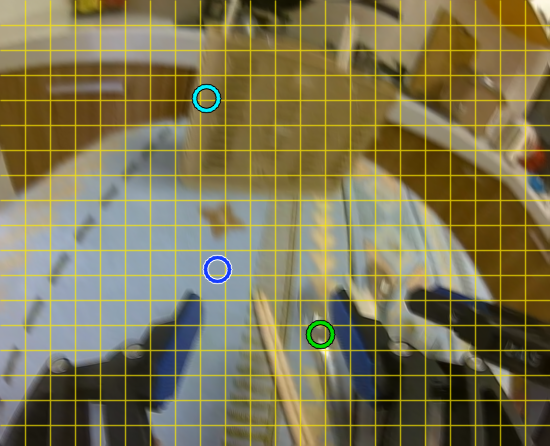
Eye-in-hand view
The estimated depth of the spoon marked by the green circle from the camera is 7.5 inches.
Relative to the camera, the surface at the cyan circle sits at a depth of 7.5 inches.
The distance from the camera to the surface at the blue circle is 7.9 inches.
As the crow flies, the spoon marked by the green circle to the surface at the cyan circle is 8.0 inches.
